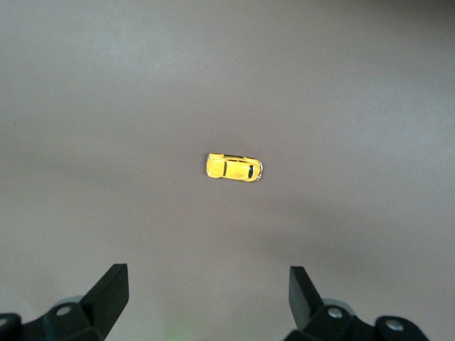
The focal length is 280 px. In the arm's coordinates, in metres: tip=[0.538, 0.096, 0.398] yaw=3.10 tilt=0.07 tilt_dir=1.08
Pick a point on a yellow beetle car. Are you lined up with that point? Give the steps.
Yellow beetle car: at (242, 168)
Spot straight below the gripper: (227, 169)
Gap right in the image ≈ 0.030 m
Gap up in the image ≈ 0.001 m
Image right, in the arm's axes = (cos(yaw), sin(yaw)) = (cos(3.10), sin(3.10)) = (-0.999, 0.042)
Image up, in the arm's axes = (-sin(yaw), cos(yaw)) = (-0.042, -0.999)
Move = gap right × image right + gap up × image up = 0.030 × (-0.999, 0.042) + 0.001 × (-0.042, -0.999) = (-0.030, 0.000) m
New position = tip + move = (0.538, 0.096) + (-0.030, 0.000) = (0.508, 0.096) m
Length of the move = √((-0.030)² + 0.000²) = 0.030 m
Lined up (within 0.02 m)? 0.030 ≥ 0.02, so no
